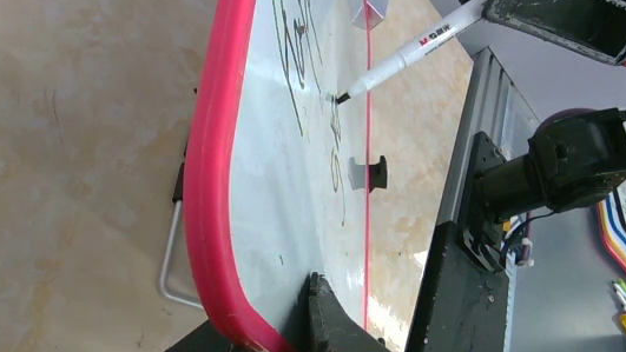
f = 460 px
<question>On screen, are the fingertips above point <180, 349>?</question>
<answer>Yes.</answer>
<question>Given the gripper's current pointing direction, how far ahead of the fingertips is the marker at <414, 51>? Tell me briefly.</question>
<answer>The approach depth from the fingertips to the marker at <414, 51> is about 4.7in.</answer>
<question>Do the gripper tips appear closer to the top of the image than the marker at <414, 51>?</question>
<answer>No.</answer>
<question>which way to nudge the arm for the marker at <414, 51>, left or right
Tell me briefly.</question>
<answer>Relative to the end effector, the marker at <414, 51> falls on the right.</answer>
